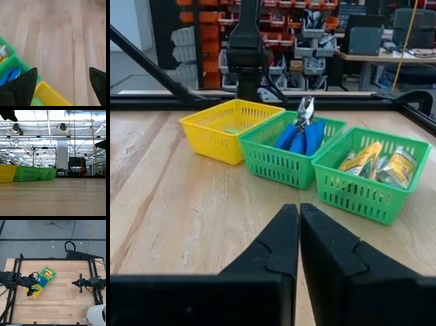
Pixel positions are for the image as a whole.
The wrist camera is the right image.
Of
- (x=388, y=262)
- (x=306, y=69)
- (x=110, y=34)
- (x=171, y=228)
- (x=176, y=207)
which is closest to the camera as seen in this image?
(x=388, y=262)

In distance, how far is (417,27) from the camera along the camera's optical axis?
2.696m

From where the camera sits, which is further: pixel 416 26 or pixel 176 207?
pixel 416 26

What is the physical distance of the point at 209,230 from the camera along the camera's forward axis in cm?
31.6

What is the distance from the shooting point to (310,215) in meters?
0.092

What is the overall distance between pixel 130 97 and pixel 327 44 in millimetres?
1684

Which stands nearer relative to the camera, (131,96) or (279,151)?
(279,151)

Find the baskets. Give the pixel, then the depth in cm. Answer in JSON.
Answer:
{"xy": [282, 161], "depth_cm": 37.3}

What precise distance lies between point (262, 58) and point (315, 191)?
0.364 m

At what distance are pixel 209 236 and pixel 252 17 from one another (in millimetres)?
481

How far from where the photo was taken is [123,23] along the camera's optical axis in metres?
3.862

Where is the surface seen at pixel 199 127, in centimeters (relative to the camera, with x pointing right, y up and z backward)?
(-11.2, 5.4, -44.4)

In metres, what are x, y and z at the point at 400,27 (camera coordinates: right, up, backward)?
(1.172, 1.249, -2.715)

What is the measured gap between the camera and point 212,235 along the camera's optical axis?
30.9cm

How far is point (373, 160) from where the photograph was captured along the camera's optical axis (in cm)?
36.4

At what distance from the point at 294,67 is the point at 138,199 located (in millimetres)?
1984

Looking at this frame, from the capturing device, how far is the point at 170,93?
2.408 feet

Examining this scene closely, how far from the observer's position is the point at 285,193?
1.267ft
